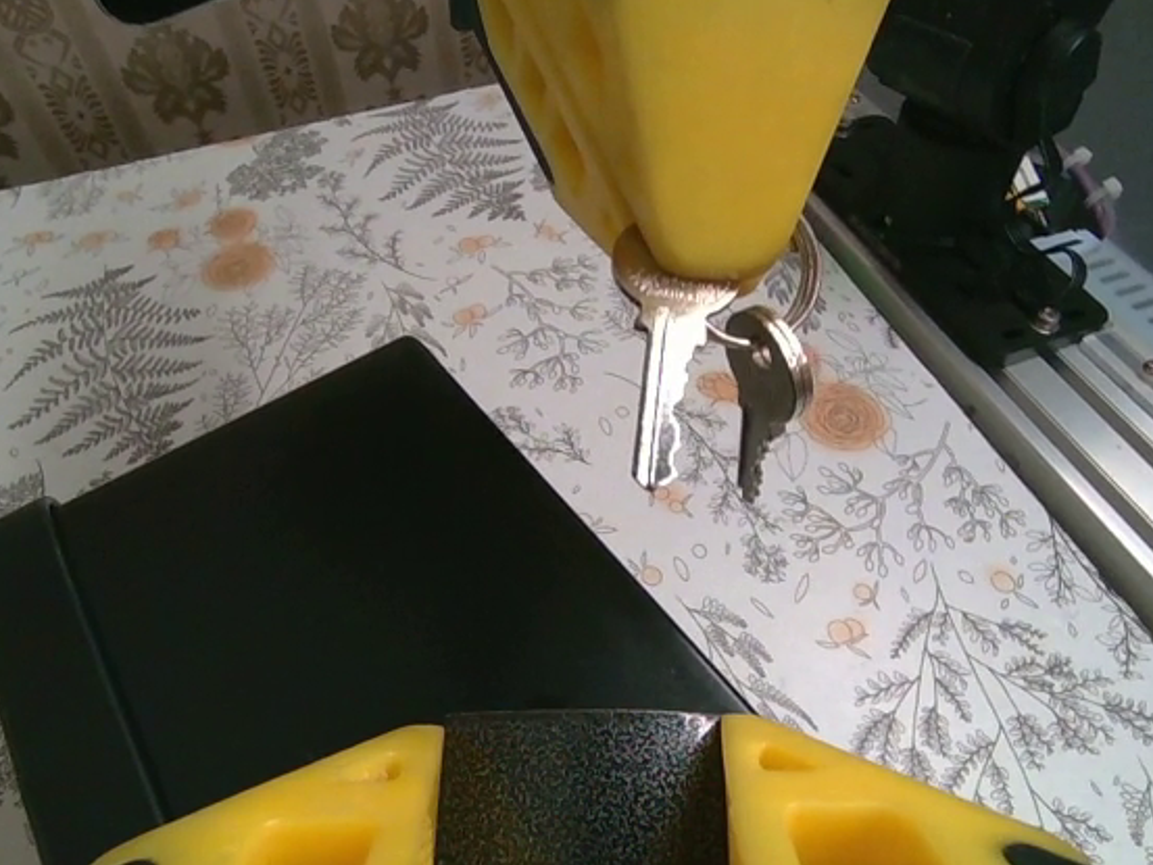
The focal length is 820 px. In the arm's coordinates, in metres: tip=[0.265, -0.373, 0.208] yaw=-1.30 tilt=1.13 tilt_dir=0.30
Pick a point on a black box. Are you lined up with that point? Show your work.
Black box: pixel (305, 590)
Going straight down, the gripper lands at: (577, 763)
Error right in the picture ≈ -0.043 m
Error up in the picture ≈ 0.033 m
Picture right, in the arm's axes = (cos(yaw), sin(yaw)) = (cos(-1.30), sin(-1.30)) = (0.267, -0.964)
Picture up, in the arm's axes = (-sin(yaw), cos(yaw)) = (0.964, 0.267)
Move = error right * picture right + error up * picture up = -0.043 * (0.267, -0.964) + 0.033 * (0.964, 0.267) = (0.020, 0.050) m
New position = tip + move = (0.265, -0.373) + (0.020, 0.050) = (0.285, -0.323) m
Length of the move = sqrt(0.020^2 + 0.050^2) = 0.054 m
Lined up (within 0.02 m)? 0.054 >= 0.02, so no
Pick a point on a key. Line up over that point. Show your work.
Key: pixel (657, 392)
Going straight down, the gripper lands at: (577, 763)
Error right in the picture ≈ 0.012 m
Error up in the picture ≈ 0.032 m
Picture right, in the arm's axes = (cos(yaw), sin(yaw)) = (cos(-1.30), sin(-1.30)) = (0.267, -0.964)
Picture up, in the arm's axes = (-sin(yaw), cos(yaw)) = (0.964, 0.267)
Move = error right * picture right + error up * picture up = 0.012 * (0.267, -0.964) + 0.032 * (0.964, 0.267) = (0.034, -0.003) m
New position = tip + move = (0.265, -0.373) + (0.034, -0.003) = (0.299, -0.376) m
Length of the move = sqrt(0.034^2 + (-0.003)^2) = 0.034 m
Already lined up (within 0.02 m)? 0.034 >= 0.02, so no
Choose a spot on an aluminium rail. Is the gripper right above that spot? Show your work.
Aluminium rail: pixel (1087, 455)
Going straight down, the gripper lands at: (577, 763)
Error right in the picture ≈ 0.209 m
Error up in the picture ≈ 0.188 m
Picture right, in the arm's axes = (cos(yaw), sin(yaw)) = (cos(-1.30), sin(-1.30)) = (0.267, -0.964)
Picture up, in the arm's axes = (-sin(yaw), cos(yaw)) = (0.964, 0.267)
Move = error right * picture right + error up * picture up = 0.209 * (0.267, -0.964) + 0.188 * (0.964, 0.267) = (0.237, -0.151) m
New position = tip + move = (0.265, -0.373) + (0.237, -0.151) = (0.502, -0.524) m
Length of the move = sqrt(0.237^2 + (-0.151)^2) = 0.281 m
Lined up (within 0.02 m)? 0.281 >= 0.02, so no
